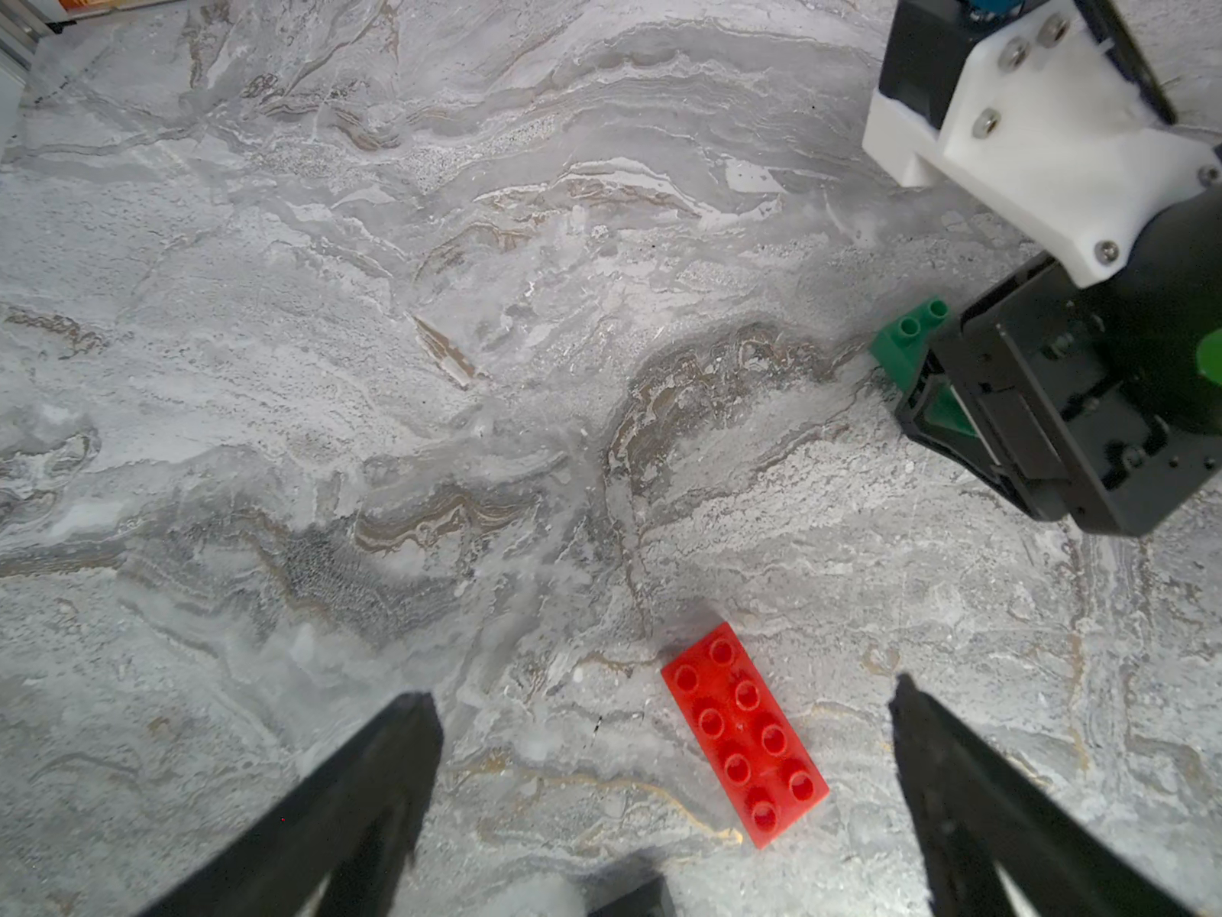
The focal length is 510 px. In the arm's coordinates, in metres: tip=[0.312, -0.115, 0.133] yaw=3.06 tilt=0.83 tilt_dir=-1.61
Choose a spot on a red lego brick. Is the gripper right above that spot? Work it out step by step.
Red lego brick: pixel (745, 733)
Spot straight below the gripper: (678, 680)
Error right in the picture ≈ 0.023 m
Error up in the picture ≈ -0.017 m
Picture right, in the arm's axes = (cos(yaw), sin(yaw)) = (cos(3.06), sin(3.06)) = (-0.997, 0.082)
Picture up, in the arm's axes = (-sin(yaw), cos(yaw)) = (-0.082, -0.997)
Move = error right × picture right + error up × picture up = 0.023 × (-0.997, 0.082) + (-0.017) × (-0.082, -0.997) = (-0.022, 0.019) m
Target = tip + move = (0.312, -0.115) + (-0.022, 0.019) = (0.290, -0.096) m
Length of the move = √((-0.022)² + 0.019²) = 0.029 m
Lined up (within 0.02 m)? 0.029 ≥ 0.02, so no
